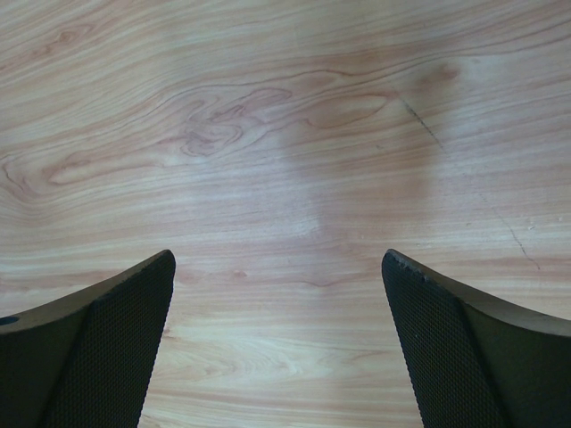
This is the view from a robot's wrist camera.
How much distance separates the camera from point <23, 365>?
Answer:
The distance between the lens and point <23, 365> is 6 cm.
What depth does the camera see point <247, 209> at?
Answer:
The image puts point <247, 209> at a depth of 23 cm.
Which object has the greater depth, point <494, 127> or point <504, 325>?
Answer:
As for point <494, 127> and point <504, 325>, the farther away is point <494, 127>.
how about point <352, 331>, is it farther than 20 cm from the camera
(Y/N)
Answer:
Y
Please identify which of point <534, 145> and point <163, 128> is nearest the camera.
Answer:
For point <534, 145> versus point <163, 128>, closer to the camera is point <534, 145>.
